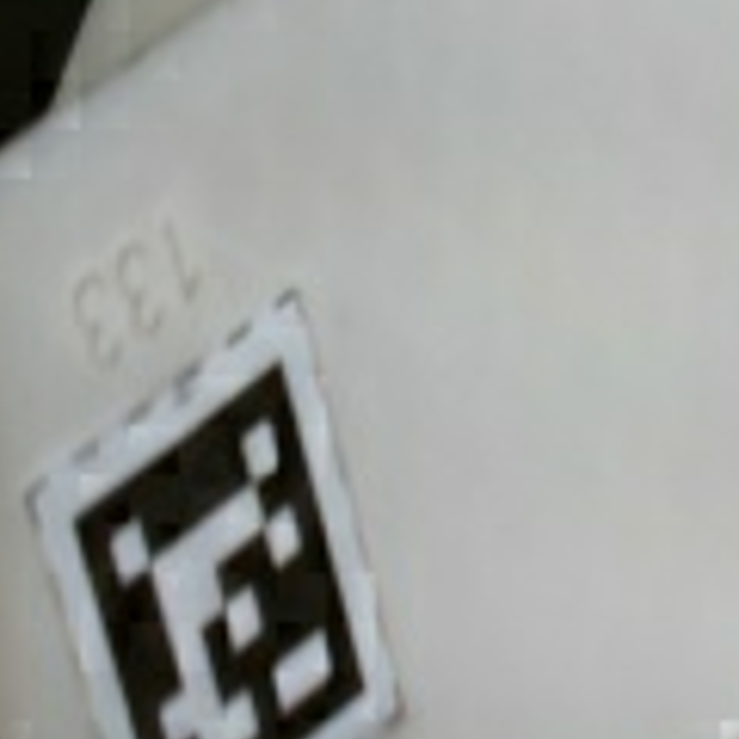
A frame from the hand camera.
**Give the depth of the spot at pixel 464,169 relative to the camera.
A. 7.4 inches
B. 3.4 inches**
B

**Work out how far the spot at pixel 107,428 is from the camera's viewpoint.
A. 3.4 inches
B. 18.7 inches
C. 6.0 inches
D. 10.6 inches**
A

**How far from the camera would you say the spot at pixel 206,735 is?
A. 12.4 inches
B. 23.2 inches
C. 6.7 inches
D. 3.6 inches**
D

